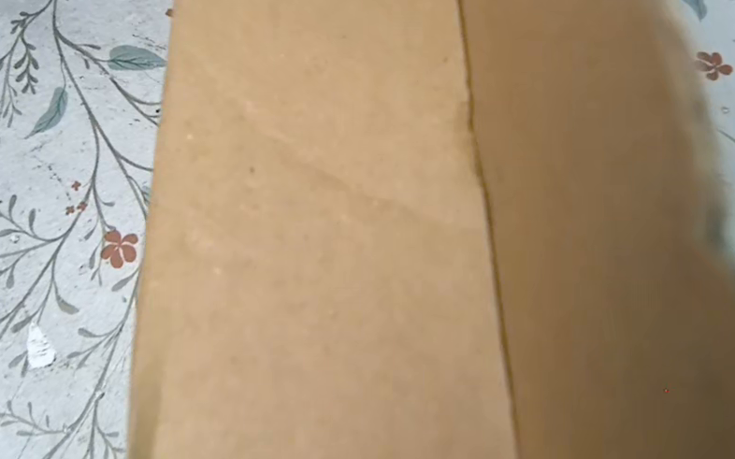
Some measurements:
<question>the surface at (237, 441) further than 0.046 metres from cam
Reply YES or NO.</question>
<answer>YES</answer>
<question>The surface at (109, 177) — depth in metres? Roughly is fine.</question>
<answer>0.26</answer>
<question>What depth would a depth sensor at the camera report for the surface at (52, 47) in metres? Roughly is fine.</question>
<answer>0.28</answer>
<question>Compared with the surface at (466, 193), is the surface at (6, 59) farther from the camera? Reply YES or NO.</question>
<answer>YES</answer>
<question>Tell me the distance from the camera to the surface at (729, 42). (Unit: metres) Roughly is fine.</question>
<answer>0.32</answer>
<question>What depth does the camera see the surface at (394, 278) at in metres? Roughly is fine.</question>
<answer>0.08</answer>
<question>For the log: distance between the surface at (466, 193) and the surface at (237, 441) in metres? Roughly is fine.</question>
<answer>0.04</answer>
